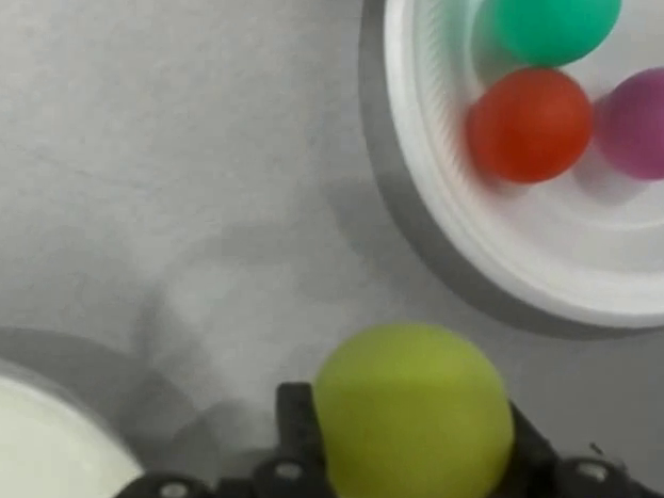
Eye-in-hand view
Question: Please tell me whether the teal ball at (x=559, y=3) or the yellow ball at (x=415, y=423) is farther from the camera.
Answer: teal ball

Question: Quick one: is the red-orange ball at (x=532, y=125) under 3 centimeters wide?
Answer: No

Question: For the log: distance between the purple ball at (x=660, y=123) and the red-orange ball at (x=532, y=125), in centimetres? Leave out the unit.
Answer: 4.7

